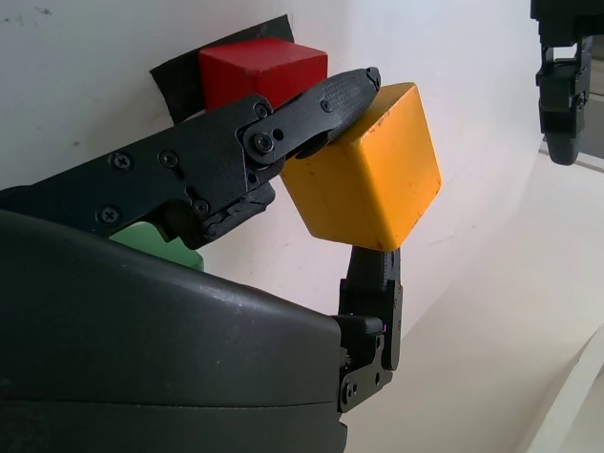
Query: depth from camera for the point at column 488, row 345
(in centimeters) A rough figure will do. Answer in a sentence.
Result: Along the camera's viewing axis, the point at column 488, row 345 is 89cm out.
Query: camera to the point at column 117, row 195 distance pls
(in centimeters) A rough figure will do. Answer in a sentence.
Result: From the lens, the point at column 117, row 195 is about 7cm away.
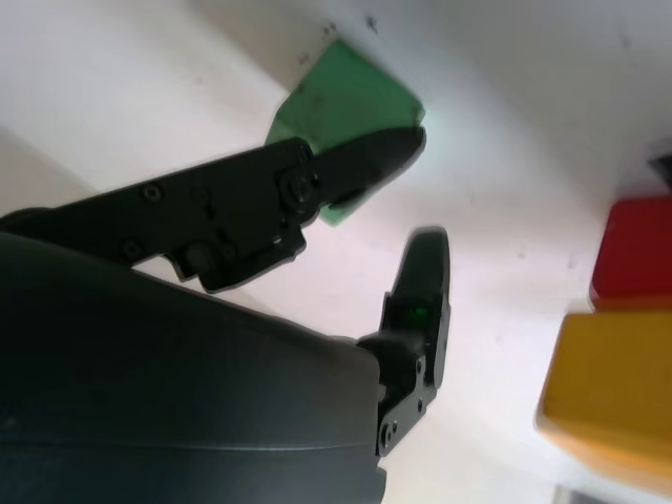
Query: depth from camera for the point at column 540, row 342
(in centimeters) A rough figure will do. Answer in a sentence.
Result: Along the camera's viewing axis, the point at column 540, row 342 is 31cm out.
Query: camera to the green block at column 348, row 100 distance pls
(in centimeters) A rough figure will do. Answer in a sentence.
Result: From the lens, the green block at column 348, row 100 is about 16cm away.
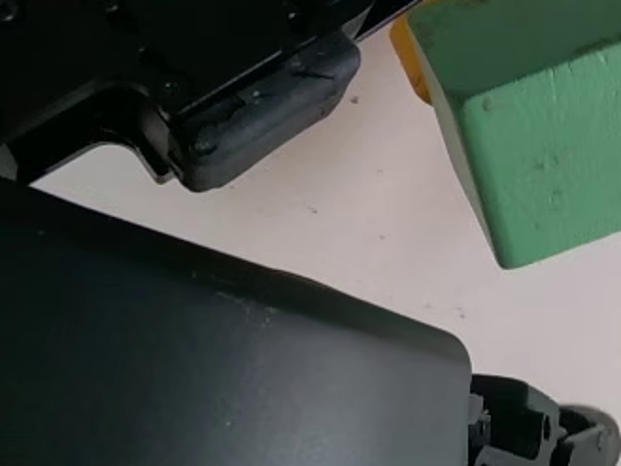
Query: depth from camera for the point at column 157, row 225
(in centimeters) A rough figure will do. Answer in a sentence.
Result: Along the camera's viewing axis, the point at column 157, row 225 is 33cm out.
Query: camera to the point at column 386, row 236 distance pls
(in centimeters) A rough figure will do. Answer in a sentence.
Result: From the lens, the point at column 386, row 236 is about 35cm away.
